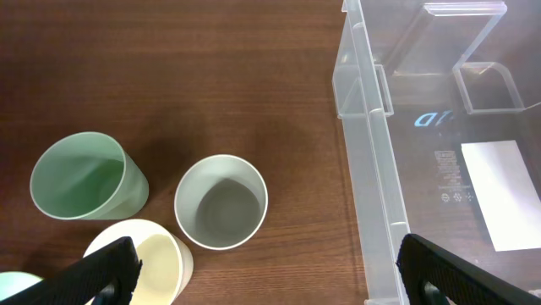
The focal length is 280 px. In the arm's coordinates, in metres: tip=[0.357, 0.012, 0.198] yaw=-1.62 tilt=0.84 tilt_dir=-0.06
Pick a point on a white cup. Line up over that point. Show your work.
White cup: pixel (221, 197)
Spot straight below the gripper: (267, 259)
Offset right in the image ≈ -0.052 m
Offset up in the image ≈ 0.064 m
Image right, in the arm's axes = (cos(yaw), sin(yaw)) = (cos(-1.62), sin(-1.62)) = (-0.049, -0.999)
Image up, in the arm's axes = (-sin(yaw), cos(yaw)) = (0.999, -0.049)
Move = offset right × image right + offset up × image up = -0.052 × (-0.049, -0.999) + 0.064 × (0.999, -0.049) = (0.066, 0.049) m
New position = tip + move = (0.357, 0.012) + (0.066, 0.049) = (0.423, 0.061) m
Distance to move = √(0.066² + 0.049²) = 0.082 m
Lined up already (within 0.02 m)? 0.082 ≥ 0.02, so no
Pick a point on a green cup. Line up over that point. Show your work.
Green cup: pixel (89, 185)
Spot straight below the gripper: (267, 259)
Offset right in the image ≈ -0.191 m
Offset up in the image ≈ 0.071 m
Image right, in the arm's axes = (cos(yaw), sin(yaw)) = (cos(-1.62), sin(-1.62)) = (-0.049, -0.999)
Image up, in the arm's axes = (-sin(yaw), cos(yaw)) = (0.999, -0.049)
Move = offset right × image right + offset up × image up = -0.191 × (-0.049, -0.999) + 0.071 × (0.999, -0.049) = (0.080, 0.187) m
New position = tip + move = (0.357, 0.012) + (0.080, 0.187) = (0.437, 0.199) m
Distance to move = √(0.080² + 0.187²) = 0.203 m
Lined up already (within 0.02 m)? 0.203 ≥ 0.02, so no
